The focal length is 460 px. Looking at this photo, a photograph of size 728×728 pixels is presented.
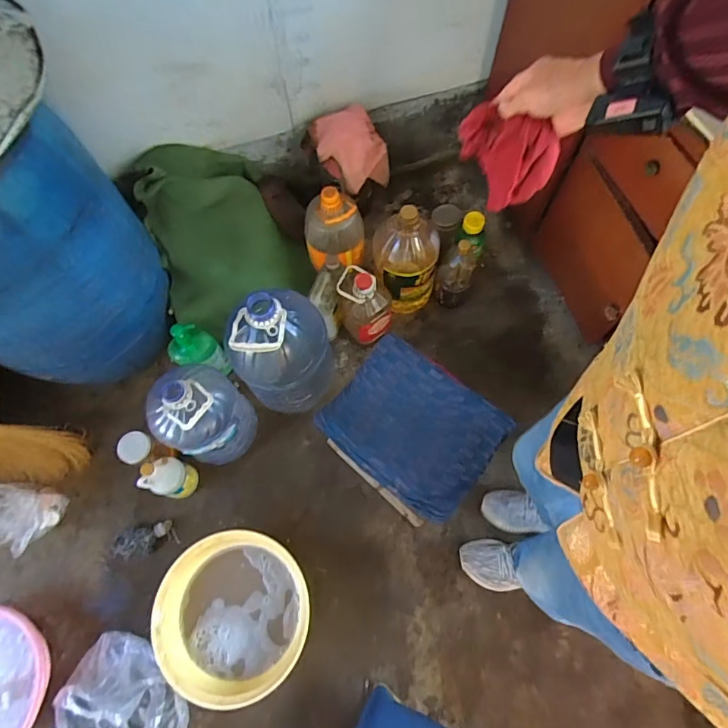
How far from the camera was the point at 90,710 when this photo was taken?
0.96m

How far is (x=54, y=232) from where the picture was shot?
0.80m

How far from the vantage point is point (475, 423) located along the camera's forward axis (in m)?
0.95

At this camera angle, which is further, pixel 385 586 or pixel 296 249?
pixel 296 249

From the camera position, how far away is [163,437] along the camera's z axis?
991mm

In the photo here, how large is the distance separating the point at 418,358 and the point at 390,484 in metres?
0.27

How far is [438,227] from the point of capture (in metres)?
1.26

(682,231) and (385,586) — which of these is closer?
(682,231)

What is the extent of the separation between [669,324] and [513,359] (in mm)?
1128

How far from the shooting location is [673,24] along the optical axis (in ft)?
1.27

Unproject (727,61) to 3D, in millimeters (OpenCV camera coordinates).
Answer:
(297, -247, 379)

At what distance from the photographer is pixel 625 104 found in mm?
430

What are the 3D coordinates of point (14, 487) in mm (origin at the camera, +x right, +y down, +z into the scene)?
(-818, 288, 1086)

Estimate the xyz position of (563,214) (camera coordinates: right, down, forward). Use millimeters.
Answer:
(525, -393, 1225)

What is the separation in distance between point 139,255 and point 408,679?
114.1cm

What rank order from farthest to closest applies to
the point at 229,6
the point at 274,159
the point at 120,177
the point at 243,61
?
the point at 274,159 > the point at 120,177 > the point at 243,61 > the point at 229,6

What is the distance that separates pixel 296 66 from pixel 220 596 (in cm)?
126.6

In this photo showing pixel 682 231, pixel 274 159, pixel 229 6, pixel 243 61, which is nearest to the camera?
pixel 682 231

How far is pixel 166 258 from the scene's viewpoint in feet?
3.76

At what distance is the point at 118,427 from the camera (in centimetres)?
126.9

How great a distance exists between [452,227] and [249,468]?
33.07 inches

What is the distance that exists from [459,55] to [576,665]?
5.065ft

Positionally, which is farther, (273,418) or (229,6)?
(273,418)
